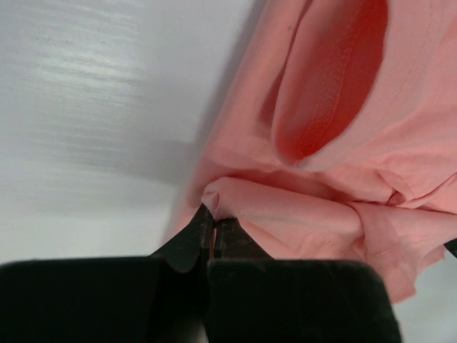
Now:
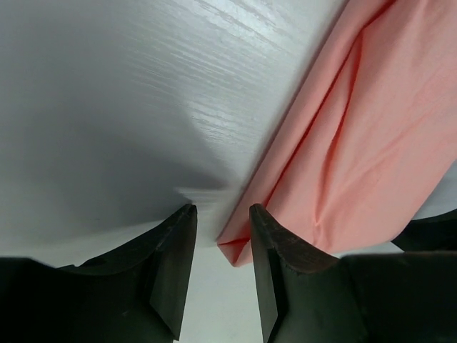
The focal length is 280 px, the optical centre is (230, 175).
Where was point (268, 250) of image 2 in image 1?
on the gripper
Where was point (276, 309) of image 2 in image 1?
on the gripper
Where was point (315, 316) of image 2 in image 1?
on the gripper
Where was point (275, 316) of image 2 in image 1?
on the gripper
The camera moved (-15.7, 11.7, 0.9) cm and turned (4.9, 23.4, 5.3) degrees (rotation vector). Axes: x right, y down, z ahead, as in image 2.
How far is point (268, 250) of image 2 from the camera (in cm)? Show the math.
Match in image 1: it moves with the camera, so can't triangulate
Depth ≈ 8.2 cm
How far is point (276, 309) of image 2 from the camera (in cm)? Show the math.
Match in image 1: it moves with the camera, so can't triangulate
Depth ≈ 6.6 cm
